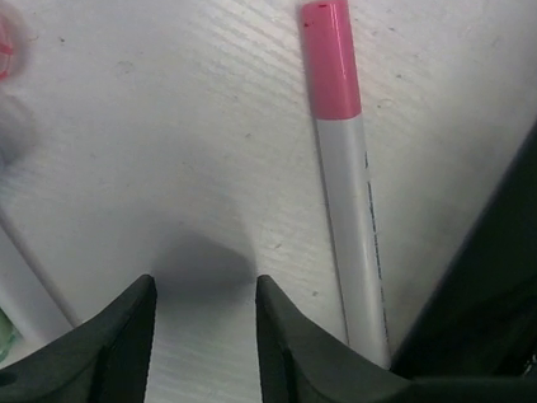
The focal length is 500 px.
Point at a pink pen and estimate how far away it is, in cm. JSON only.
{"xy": [324, 18], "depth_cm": 12.6}
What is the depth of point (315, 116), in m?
0.139
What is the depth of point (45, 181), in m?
0.137
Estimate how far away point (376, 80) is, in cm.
13.9
